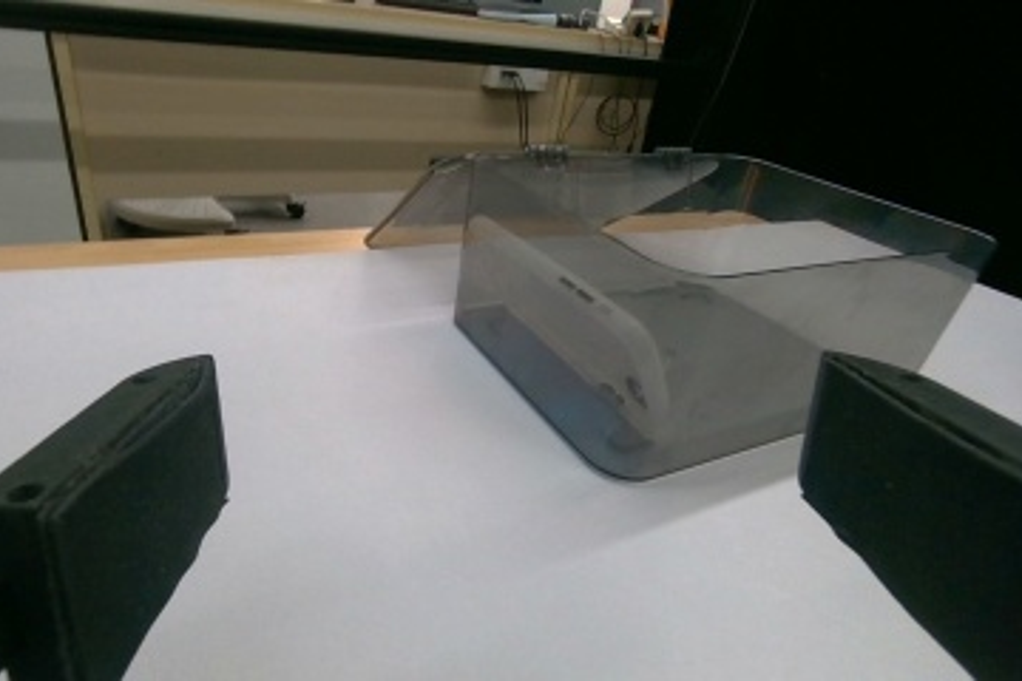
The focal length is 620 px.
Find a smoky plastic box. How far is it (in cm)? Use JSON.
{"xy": [711, 327], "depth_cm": 23.1}
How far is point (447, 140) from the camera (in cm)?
157.1
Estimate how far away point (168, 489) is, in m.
0.074
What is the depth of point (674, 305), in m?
0.221
